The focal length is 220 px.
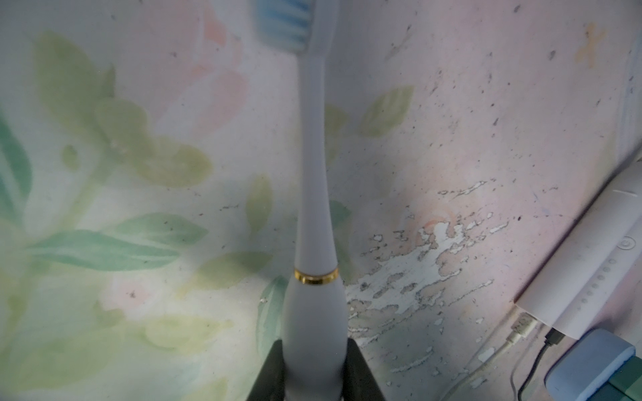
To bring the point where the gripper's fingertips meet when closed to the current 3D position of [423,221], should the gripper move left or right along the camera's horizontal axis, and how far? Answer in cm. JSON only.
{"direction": "right", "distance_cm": 6.4}

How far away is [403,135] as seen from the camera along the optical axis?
0.361ft

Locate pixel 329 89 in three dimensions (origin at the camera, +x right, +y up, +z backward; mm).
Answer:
(7, 49, -93)

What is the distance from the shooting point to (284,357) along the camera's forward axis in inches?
3.23

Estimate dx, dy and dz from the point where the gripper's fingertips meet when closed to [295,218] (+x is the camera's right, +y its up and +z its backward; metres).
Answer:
(-0.009, 0.049, -0.012)

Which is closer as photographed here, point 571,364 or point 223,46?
point 223,46

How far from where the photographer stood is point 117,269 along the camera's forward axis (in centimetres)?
9.1

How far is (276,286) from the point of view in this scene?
0.380ft

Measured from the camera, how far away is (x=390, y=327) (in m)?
0.155

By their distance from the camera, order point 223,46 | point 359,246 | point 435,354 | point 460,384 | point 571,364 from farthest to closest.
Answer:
1. point 571,364
2. point 460,384
3. point 435,354
4. point 359,246
5. point 223,46

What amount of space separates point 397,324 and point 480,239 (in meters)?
0.079

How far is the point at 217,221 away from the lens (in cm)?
9.7

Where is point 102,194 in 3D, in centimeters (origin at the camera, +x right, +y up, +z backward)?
(-7.6, 0.7, -8.1)

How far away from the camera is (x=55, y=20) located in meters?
0.065

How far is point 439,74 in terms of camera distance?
10.5cm

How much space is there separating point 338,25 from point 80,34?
0.273 feet

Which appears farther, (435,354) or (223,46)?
(435,354)

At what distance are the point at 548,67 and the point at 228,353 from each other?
0.226 meters

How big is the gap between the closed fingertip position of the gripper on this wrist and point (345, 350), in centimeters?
1.9

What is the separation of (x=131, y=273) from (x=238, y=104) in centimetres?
7.7

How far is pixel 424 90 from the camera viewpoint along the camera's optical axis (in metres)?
0.106

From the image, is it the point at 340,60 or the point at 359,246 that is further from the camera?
the point at 359,246

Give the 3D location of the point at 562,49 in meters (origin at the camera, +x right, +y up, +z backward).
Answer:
(0.135, 0.084, -0.122)

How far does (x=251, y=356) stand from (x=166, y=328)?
4.7 cm

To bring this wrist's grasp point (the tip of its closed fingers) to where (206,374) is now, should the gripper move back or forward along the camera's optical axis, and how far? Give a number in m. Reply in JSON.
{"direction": "forward", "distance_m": 0.025}

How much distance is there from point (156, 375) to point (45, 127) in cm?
10.9

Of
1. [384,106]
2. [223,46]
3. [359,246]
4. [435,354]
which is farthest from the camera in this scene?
[435,354]
